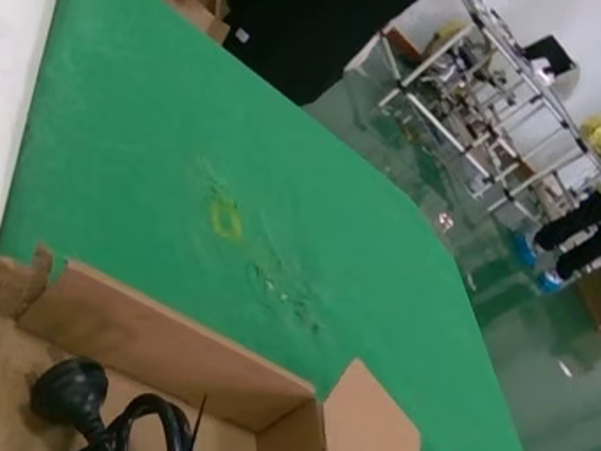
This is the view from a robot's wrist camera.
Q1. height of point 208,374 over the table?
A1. 3 centimetres

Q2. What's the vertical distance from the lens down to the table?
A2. 28 centimetres

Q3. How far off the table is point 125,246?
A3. 0 centimetres

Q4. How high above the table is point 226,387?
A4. 3 centimetres

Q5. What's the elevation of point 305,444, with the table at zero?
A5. 4 centimetres

